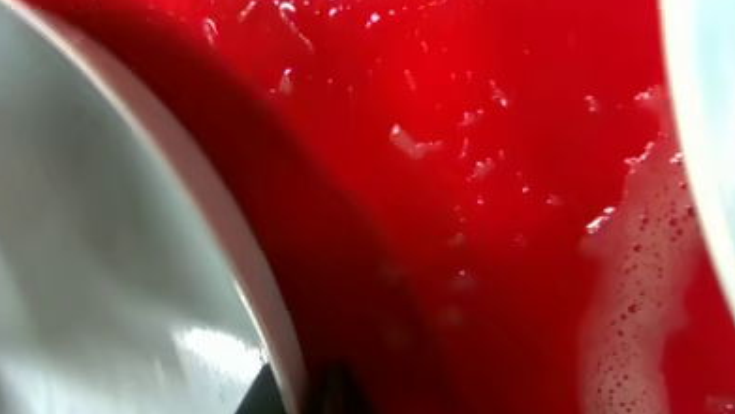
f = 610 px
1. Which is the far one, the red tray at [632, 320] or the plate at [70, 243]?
The plate is the more distant one.
